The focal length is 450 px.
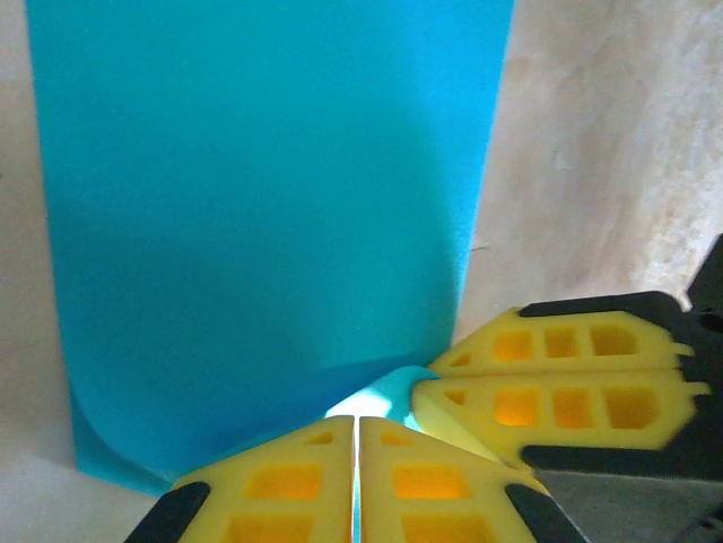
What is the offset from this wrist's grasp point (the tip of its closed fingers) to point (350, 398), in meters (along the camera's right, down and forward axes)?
(-0.002, -0.004, 0.014)

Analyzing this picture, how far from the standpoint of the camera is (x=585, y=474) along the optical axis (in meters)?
0.09

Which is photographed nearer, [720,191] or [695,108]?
[695,108]

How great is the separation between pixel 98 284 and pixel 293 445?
1.59 inches

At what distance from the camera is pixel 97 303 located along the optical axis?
0.211 feet

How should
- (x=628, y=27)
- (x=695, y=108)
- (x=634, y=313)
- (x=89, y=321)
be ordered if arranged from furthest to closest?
(x=695, y=108)
(x=628, y=27)
(x=634, y=313)
(x=89, y=321)

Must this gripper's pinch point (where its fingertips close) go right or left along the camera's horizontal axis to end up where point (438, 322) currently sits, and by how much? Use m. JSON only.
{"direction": "right", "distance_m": 0.023}

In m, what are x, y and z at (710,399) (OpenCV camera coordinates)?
(0.073, 0.025, 0.090)

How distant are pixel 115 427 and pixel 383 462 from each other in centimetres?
4.3

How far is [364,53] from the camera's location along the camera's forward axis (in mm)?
84

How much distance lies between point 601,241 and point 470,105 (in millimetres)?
128

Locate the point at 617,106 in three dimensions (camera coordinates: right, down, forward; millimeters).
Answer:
(104, -66, 173)

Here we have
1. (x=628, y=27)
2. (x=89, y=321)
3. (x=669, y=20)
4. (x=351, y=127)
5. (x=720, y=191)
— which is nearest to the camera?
(x=89, y=321)

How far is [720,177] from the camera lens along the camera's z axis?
13.80 inches

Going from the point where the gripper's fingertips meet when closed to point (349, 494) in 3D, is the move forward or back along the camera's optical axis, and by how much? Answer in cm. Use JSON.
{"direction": "back", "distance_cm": 3.1}

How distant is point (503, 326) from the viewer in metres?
0.13

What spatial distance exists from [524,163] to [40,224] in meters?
0.12

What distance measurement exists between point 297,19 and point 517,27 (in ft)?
0.23

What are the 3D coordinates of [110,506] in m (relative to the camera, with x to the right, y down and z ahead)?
(-0.041, 0.039, 0.074)

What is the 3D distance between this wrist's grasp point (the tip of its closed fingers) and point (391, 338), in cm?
2.8

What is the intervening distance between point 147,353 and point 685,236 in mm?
372

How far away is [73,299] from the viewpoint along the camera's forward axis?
62mm

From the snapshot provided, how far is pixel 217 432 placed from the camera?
84 mm

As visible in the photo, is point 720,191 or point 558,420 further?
point 720,191

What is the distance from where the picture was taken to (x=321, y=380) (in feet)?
0.33

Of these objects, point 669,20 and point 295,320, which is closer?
point 295,320

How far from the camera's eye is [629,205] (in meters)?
0.22
